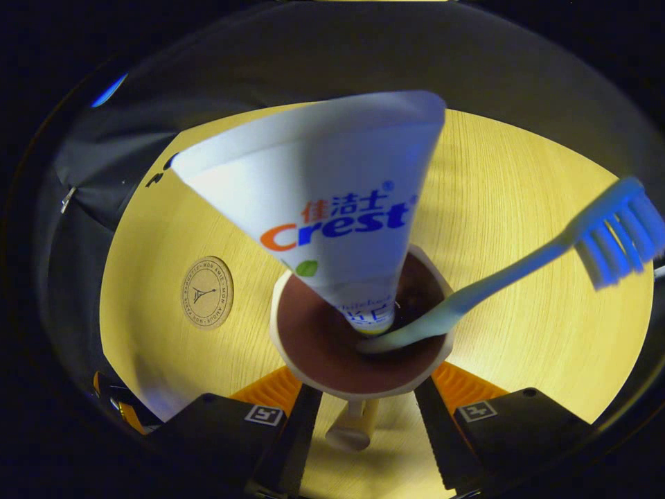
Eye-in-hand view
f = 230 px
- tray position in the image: can't see any tray
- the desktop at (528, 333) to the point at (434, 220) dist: 15.2 centimetres
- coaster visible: yes
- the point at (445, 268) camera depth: 17.1 centimetres
